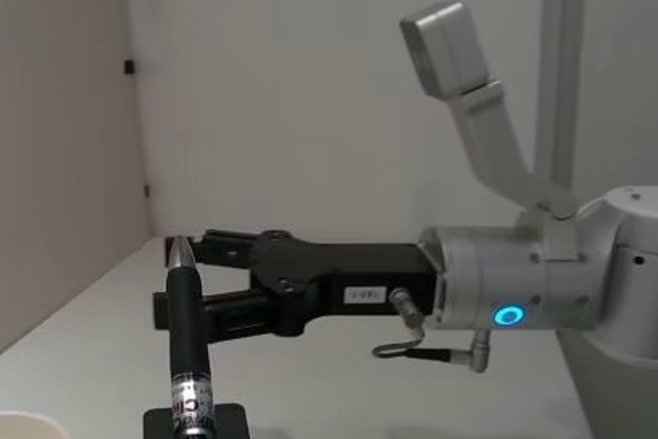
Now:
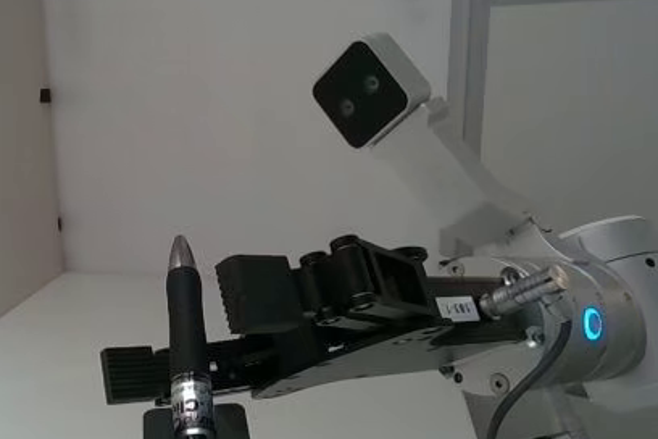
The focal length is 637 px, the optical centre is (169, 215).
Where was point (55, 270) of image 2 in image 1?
[144, 234]
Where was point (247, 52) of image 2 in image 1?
[328, 11]
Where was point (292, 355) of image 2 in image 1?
moved
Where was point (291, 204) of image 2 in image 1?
[376, 162]
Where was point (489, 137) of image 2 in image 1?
[587, 85]
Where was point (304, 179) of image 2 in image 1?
[389, 137]
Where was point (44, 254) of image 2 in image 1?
[133, 220]
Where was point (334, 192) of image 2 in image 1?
[421, 149]
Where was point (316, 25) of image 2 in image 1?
out of view
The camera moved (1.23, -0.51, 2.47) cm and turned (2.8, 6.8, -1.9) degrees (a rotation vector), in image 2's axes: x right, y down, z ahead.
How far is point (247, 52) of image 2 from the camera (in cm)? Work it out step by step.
Same point in image 1: (328, 11)
Lens distortion: small
Without the rotation = (328, 11) rotated by (-2.8, -6.8, 1.9) degrees = (254, 53)
Disparity in x = 254 - 247 = 7 px, too small to triangulate
Estimated depth ≈ 77.7 cm
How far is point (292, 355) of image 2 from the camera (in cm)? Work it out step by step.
Same point in image 1: it moved, so can't triangulate
Estimated depth ≈ 21.0 cm
